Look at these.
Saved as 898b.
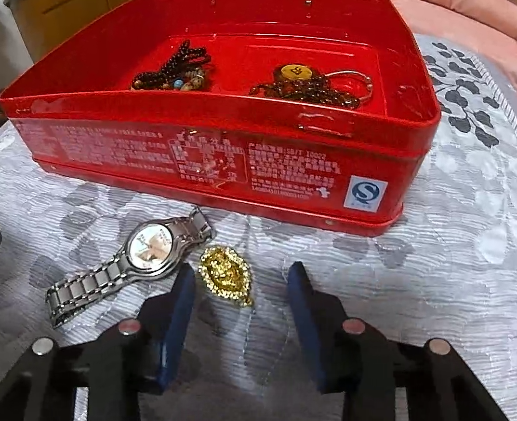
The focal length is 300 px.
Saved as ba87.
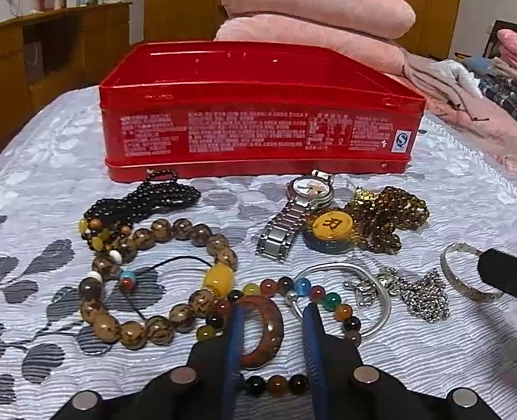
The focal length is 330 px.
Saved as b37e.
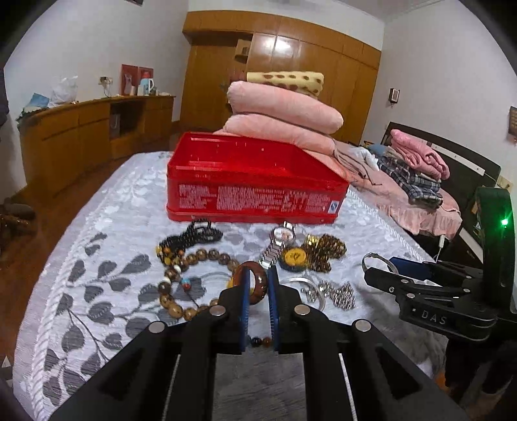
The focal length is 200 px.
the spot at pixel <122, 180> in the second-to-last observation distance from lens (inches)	8
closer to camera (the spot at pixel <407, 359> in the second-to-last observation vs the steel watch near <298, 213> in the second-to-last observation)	spot at pixel <407, 359> in the second-to-last observation
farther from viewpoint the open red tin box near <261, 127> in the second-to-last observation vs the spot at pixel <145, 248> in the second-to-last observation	open red tin box near <261, 127> in the second-to-last observation
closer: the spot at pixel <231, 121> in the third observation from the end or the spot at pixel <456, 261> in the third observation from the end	spot at pixel <231, 121> in the third observation from the end
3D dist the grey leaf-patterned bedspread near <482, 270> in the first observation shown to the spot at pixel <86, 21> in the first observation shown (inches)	67
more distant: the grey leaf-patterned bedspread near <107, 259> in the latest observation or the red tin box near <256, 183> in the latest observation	red tin box
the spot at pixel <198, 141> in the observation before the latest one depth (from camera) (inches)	8
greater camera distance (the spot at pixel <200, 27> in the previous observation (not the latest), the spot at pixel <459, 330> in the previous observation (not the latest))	spot at pixel <200, 27> in the previous observation (not the latest)
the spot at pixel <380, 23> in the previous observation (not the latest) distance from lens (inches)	34
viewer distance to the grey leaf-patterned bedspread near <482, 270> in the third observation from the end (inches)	5
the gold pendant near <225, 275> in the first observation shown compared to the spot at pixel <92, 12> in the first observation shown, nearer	gold pendant near <225, 275> in the first observation shown
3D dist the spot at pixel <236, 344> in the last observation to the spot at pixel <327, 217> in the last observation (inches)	10
